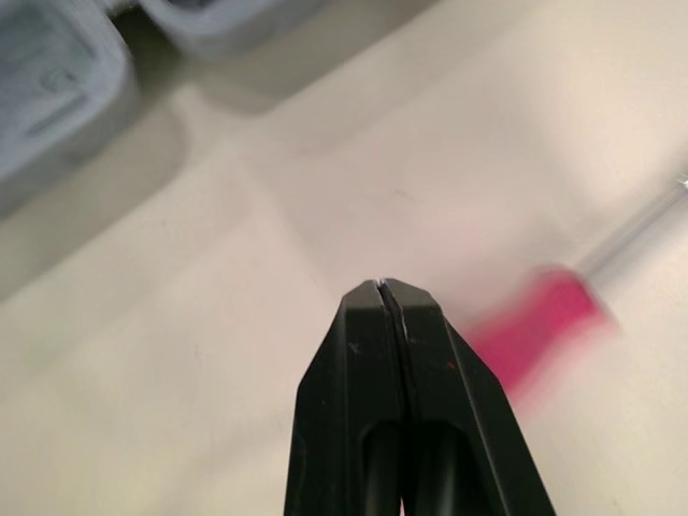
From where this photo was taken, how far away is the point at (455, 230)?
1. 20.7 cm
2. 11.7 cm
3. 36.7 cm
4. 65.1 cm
2.
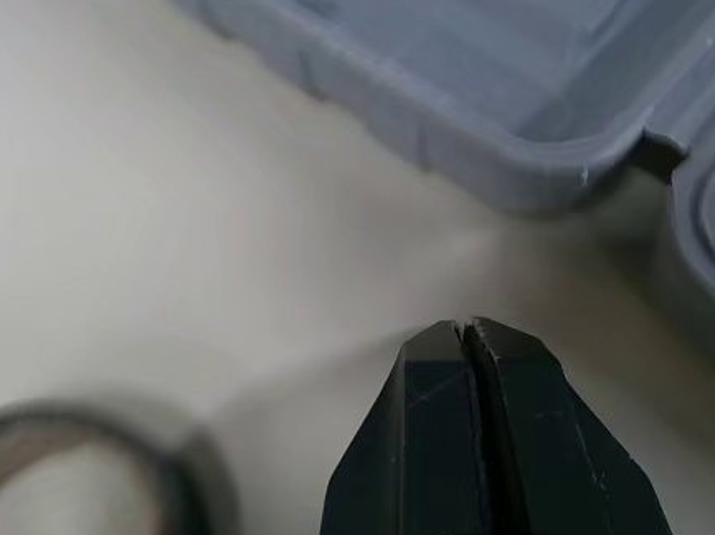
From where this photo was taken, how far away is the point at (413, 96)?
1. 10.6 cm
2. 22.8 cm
1.
